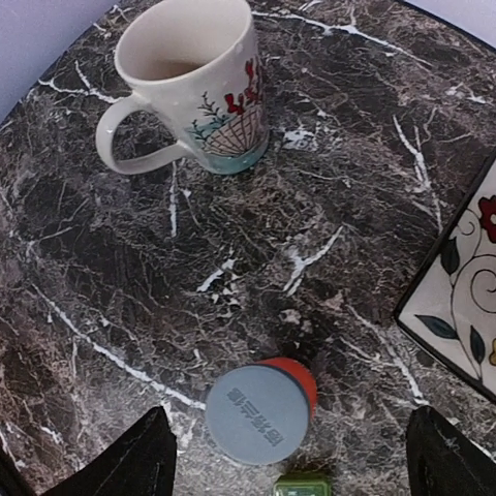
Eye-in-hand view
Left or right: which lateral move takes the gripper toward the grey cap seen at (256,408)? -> left
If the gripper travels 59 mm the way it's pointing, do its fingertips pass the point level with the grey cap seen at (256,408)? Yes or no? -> yes
